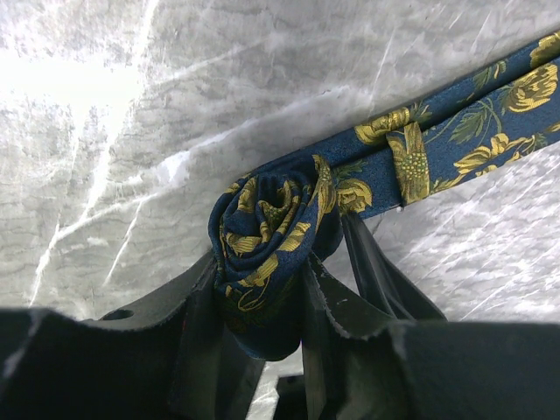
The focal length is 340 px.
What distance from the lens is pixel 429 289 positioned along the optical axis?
243 mm

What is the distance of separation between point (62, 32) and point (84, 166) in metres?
0.05

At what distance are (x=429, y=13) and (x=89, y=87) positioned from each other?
5.23 inches

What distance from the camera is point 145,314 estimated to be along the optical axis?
2.95 inches

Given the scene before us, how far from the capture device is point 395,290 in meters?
0.14

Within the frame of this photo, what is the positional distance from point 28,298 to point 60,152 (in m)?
0.09

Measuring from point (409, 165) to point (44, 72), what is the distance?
0.495 ft

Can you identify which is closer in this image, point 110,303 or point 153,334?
point 153,334

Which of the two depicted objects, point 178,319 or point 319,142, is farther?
point 319,142

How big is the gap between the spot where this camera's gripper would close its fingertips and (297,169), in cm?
3.9

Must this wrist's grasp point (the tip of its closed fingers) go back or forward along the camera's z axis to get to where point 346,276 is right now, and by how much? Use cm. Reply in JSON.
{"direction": "forward", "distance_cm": 6.8}

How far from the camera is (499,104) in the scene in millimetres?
153

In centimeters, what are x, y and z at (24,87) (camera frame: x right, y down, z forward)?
(-9.1, -4.5, 12.0)

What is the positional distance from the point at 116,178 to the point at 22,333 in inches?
4.87

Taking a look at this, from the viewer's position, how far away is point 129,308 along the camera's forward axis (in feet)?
0.27

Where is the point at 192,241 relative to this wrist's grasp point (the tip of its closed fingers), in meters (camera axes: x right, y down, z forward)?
(-0.039, -0.003, 0.026)

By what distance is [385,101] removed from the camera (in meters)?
0.15

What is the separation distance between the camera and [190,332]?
8.5cm

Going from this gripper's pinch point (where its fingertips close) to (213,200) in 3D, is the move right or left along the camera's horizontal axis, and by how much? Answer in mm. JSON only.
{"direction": "left", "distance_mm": 25}

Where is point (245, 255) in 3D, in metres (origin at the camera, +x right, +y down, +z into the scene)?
(-0.012, 0.015, 0.121)

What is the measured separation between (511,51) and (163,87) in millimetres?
150

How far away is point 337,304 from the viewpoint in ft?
0.28

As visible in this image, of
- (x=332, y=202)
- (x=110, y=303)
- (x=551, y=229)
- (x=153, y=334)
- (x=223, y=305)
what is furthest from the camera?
(x=551, y=229)

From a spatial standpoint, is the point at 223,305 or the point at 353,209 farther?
the point at 353,209

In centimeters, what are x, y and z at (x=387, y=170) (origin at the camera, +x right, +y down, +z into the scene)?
(5.1, -2.0, 16.2)

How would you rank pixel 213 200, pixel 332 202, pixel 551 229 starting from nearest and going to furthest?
pixel 332 202
pixel 213 200
pixel 551 229

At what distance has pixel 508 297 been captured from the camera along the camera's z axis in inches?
10.76
